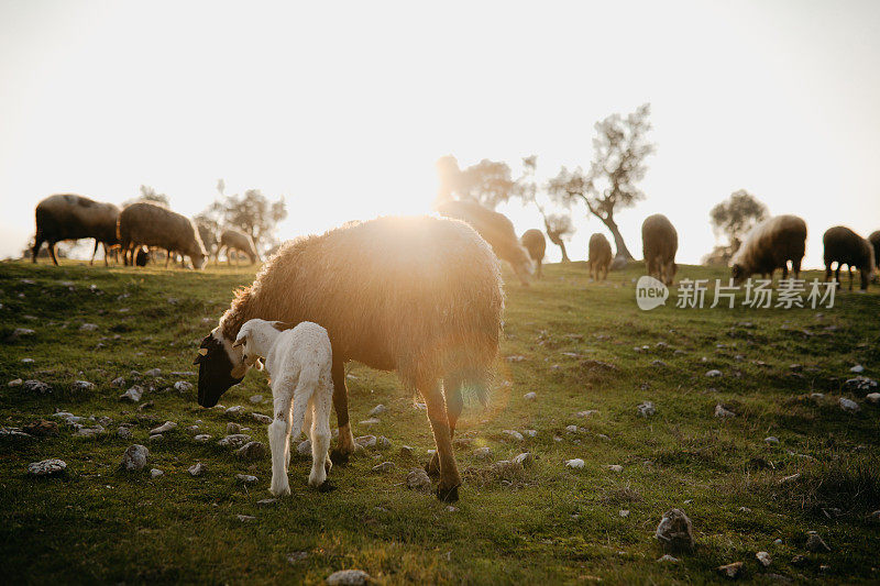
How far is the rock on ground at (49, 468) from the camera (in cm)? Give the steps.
Endpoints: (27, 471), (66, 463)
Physical span ≈ 39.6 cm
Span in pixels = √((66 − 27)² + (471 − 463)²) = 40 px
Focal length ≈ 440 px
Depth = focal length × physical span ÷ span in pixels = 440 × 39.6 ÷ 40 = 435.6 cm
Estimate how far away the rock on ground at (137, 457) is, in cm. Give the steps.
Endpoints: (122, 457), (148, 457)
Physical span ≈ 27.6 cm
Span in pixels = 148 − 122 = 26 px
Depth = focal length × physical span ÷ span in pixels = 440 × 27.6 ÷ 26 = 467.1 cm
